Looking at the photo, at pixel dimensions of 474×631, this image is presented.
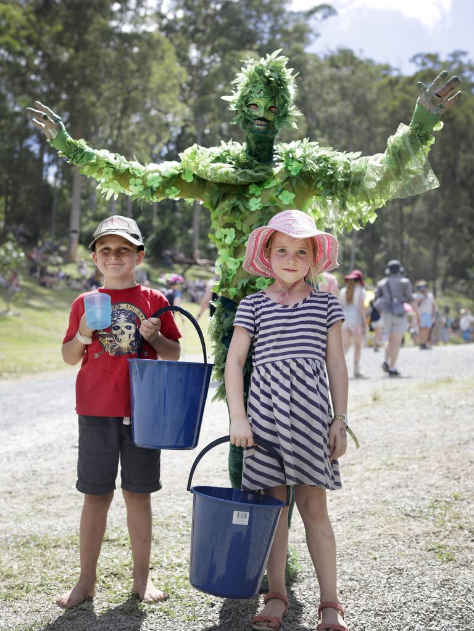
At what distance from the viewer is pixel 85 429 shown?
2.76m

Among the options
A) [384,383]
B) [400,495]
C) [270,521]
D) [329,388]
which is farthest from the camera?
[384,383]

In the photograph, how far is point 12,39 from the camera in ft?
81.6

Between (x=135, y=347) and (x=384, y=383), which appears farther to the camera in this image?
(x=384, y=383)

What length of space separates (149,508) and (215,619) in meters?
0.52

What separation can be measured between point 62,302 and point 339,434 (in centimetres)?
1912

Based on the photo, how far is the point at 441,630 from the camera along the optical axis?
8.06 feet

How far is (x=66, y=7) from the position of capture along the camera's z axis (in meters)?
26.3

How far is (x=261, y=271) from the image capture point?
8.96 ft

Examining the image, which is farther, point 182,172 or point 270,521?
point 182,172

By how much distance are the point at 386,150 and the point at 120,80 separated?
24.7m

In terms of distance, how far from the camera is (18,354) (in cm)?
1268

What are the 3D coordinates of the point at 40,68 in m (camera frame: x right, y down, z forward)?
(-7.39, -9.29, 25.88)

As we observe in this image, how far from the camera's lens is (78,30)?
26547 millimetres

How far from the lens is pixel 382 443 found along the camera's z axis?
5133 millimetres

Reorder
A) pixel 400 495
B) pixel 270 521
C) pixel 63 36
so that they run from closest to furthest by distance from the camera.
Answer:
pixel 270 521
pixel 400 495
pixel 63 36

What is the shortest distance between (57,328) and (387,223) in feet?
97.7

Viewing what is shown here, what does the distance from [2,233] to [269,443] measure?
1284 inches

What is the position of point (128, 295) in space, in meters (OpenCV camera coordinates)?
(-0.45, -0.08, 2.85)

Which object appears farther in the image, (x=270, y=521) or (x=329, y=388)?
(x=329, y=388)

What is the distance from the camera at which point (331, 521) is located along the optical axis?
11.9ft

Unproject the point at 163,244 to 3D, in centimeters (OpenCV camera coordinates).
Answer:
(-349, -340, 3288)

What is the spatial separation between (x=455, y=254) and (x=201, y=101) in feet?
63.2
